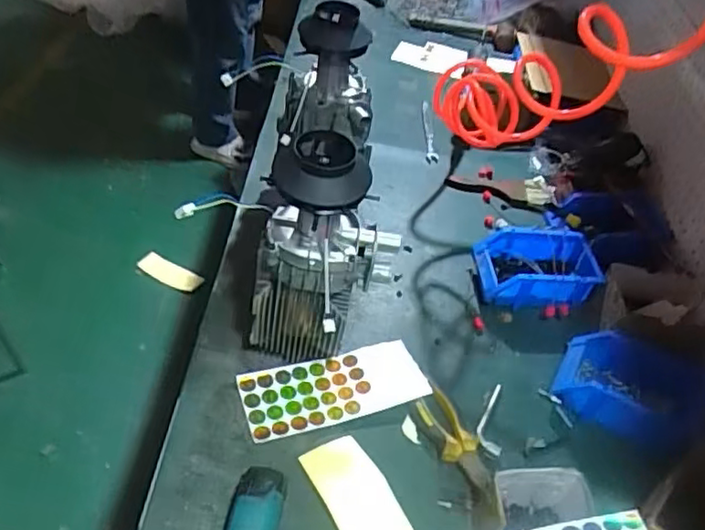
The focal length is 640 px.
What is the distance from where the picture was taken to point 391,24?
1.607 metres

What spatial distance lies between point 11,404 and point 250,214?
87.2cm

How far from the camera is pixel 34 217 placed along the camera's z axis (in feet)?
6.067

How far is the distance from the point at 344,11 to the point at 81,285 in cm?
122.3

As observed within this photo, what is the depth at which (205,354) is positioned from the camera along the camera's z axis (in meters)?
0.869

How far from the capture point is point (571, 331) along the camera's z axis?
100.1cm

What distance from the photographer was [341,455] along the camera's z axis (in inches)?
30.82

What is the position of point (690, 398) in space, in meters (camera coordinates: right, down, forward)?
(0.478, 0.189, 0.908)

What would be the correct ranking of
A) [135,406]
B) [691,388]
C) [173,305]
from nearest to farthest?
1. [691,388]
2. [135,406]
3. [173,305]

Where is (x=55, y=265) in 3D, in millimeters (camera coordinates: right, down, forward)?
(-836, 1, 1806)

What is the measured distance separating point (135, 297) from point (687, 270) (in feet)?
4.510

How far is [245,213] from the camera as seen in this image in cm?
105.8

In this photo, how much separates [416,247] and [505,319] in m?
0.201

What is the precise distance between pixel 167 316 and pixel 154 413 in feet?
1.020

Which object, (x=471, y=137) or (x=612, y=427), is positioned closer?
(x=612, y=427)

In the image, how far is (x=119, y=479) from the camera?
145.6 centimetres

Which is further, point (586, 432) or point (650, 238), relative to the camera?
point (650, 238)

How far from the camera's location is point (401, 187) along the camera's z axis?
3.975 feet

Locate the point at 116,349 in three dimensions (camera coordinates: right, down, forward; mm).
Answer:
(-621, 222, 1689)

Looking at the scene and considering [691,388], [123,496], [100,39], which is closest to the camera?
[691,388]

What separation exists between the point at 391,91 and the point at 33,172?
1166 mm

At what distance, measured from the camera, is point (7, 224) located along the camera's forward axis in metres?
1.872

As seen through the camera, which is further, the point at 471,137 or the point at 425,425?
the point at 471,137
